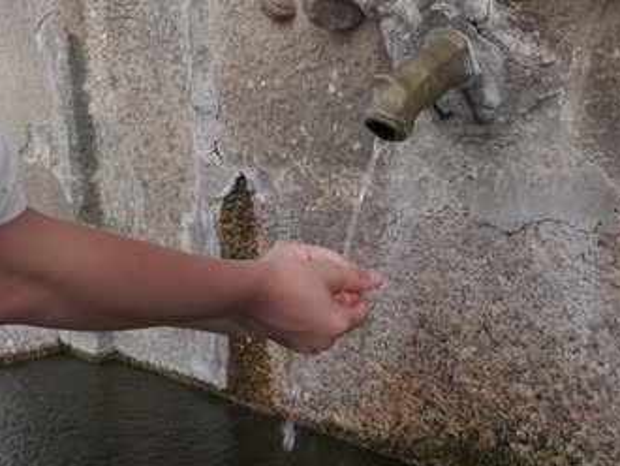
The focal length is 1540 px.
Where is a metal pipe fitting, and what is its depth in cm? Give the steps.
Location: (419, 85)
Edge pixels: (369, 128), (466, 42)
Apparent span = sqrt((466 - 369)^2 + (128 - 42)^2) = 130 px
Real span: about 11.0 cm
Depth = focal length * real span / apparent span = 1540 * 11.0 / 130 = 130.3 cm
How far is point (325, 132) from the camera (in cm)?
157.6
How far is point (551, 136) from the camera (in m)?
1.357
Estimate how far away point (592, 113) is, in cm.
132.5
